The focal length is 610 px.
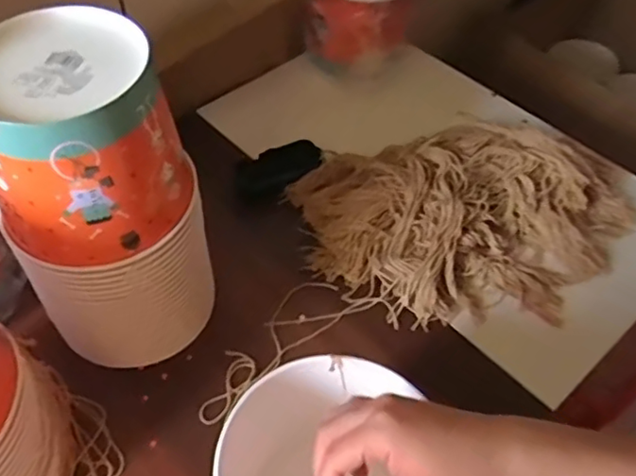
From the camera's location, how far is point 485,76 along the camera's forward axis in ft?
4.291

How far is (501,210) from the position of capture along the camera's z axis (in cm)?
73.5

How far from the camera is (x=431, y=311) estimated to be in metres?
0.651

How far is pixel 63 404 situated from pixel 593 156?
0.689 metres

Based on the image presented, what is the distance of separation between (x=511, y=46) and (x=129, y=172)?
1.006m

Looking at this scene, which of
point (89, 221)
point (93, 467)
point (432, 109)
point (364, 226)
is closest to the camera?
point (89, 221)

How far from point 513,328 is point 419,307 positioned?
0.102 meters

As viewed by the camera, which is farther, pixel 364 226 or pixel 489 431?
pixel 364 226

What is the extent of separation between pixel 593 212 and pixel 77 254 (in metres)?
0.608

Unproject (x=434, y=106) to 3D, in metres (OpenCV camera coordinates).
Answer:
(0.165, -0.188, 0.882)

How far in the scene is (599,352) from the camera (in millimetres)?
652

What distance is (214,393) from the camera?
23.04 inches

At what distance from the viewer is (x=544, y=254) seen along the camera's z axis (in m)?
0.725

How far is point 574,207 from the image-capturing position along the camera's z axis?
2.418 ft

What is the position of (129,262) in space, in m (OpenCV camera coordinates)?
(-0.150, 0.019, 0.475)

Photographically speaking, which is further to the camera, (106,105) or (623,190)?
(623,190)

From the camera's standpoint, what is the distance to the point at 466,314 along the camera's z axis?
0.654m

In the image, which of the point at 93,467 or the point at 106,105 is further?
the point at 93,467

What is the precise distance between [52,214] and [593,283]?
23.02 inches

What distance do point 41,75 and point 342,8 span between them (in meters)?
0.491

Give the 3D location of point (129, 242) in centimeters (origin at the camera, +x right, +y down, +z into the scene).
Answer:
(-14.6, 0.3, 46.2)

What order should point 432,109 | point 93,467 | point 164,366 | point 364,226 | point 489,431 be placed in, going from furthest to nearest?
point 432,109 > point 364,226 > point 164,366 > point 93,467 > point 489,431

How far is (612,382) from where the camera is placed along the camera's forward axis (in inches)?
41.08
